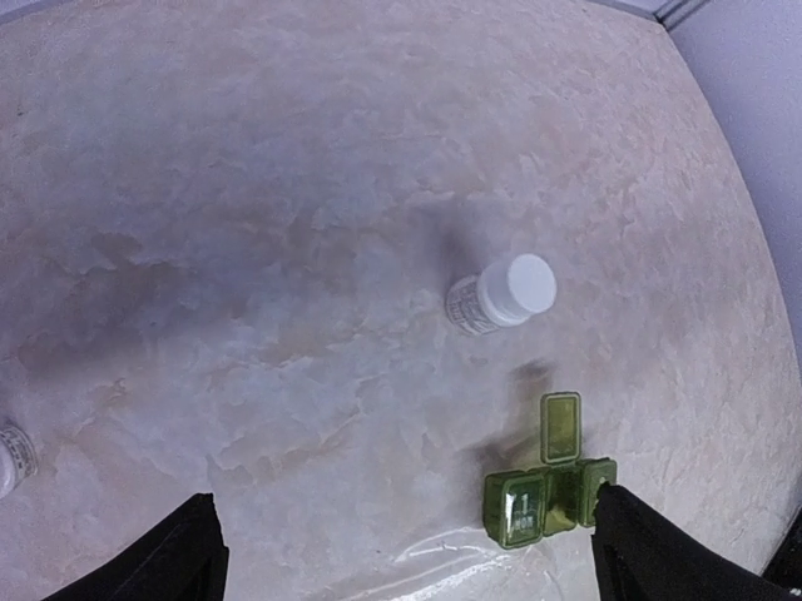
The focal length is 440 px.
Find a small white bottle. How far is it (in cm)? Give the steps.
Location: (516, 288)
Edge pixels: (487, 269), (517, 325)
Apparent span = √((517 − 487)² + (325 − 269)²) = 64 px
True span ≈ 3.1 cm
Distance from the camera = focal length × true span / apparent span = 440 × 3.1 / 64 = 21.3 cm
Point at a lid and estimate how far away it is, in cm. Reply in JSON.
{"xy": [560, 407], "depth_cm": 23.5}
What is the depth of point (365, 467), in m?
0.213
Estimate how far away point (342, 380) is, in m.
0.218
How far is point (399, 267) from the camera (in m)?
0.242
